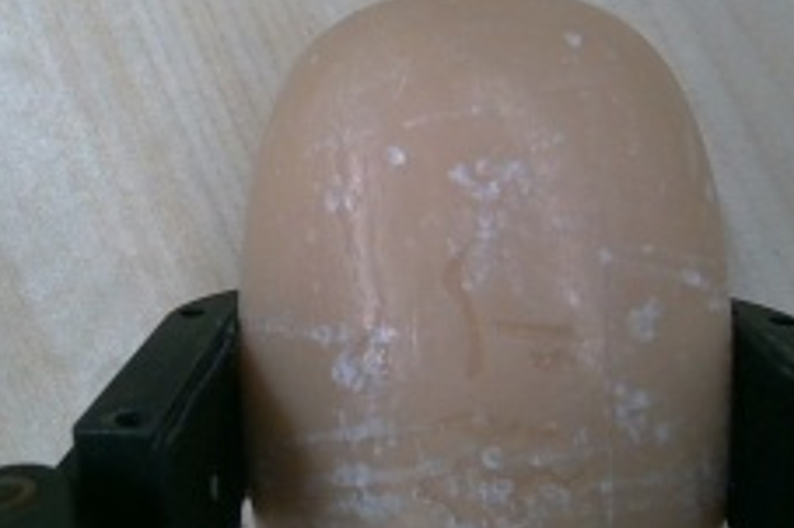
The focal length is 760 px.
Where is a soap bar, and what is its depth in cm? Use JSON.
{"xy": [480, 305], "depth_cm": 7.1}
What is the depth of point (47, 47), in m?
0.12
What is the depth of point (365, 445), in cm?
7.2
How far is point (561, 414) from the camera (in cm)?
7.0
